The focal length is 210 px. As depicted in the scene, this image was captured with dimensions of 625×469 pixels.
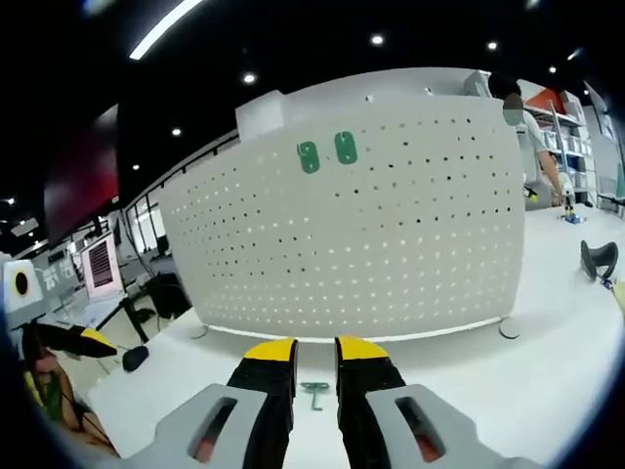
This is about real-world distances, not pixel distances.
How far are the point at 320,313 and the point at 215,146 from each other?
416.8cm

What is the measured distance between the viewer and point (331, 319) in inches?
13.32

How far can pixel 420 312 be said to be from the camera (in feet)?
0.944

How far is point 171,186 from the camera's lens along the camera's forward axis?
1.187 feet

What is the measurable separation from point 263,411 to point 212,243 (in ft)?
1.231

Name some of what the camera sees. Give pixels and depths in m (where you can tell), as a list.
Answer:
- white perforated mounting plate (391, 225): 0.264 m
- person (518, 107)

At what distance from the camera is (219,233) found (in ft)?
1.158

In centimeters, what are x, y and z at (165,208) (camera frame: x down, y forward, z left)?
(-7.8, 38.8, 35.5)

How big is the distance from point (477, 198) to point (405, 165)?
11.4 centimetres

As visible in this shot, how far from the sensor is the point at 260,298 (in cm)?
37.1

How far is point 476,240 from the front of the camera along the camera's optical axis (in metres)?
0.231

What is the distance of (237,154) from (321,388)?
38.3cm

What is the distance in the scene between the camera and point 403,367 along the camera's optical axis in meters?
0.249

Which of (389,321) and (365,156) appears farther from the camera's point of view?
(389,321)

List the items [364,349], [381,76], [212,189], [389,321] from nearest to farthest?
[364,349]
[389,321]
[212,189]
[381,76]

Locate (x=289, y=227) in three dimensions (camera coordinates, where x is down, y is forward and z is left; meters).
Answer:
(-0.022, 0.308, 0.040)

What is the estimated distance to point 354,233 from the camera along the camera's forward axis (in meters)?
0.282

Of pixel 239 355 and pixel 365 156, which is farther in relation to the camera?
pixel 239 355
